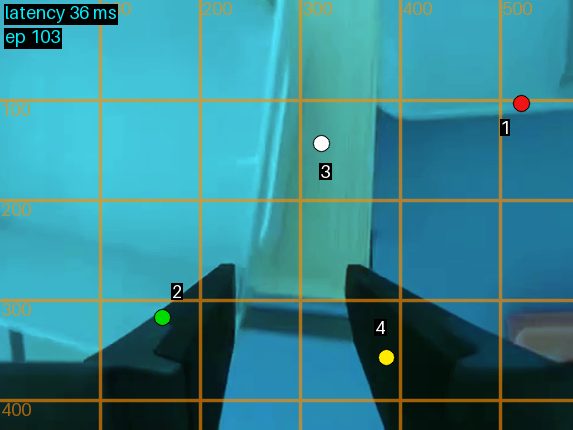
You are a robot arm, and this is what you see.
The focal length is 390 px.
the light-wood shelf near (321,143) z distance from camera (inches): 6.7
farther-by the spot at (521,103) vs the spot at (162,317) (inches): 8.5
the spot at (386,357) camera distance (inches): 3.2
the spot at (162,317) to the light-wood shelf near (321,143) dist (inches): 4.6
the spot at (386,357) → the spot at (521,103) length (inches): 10.9
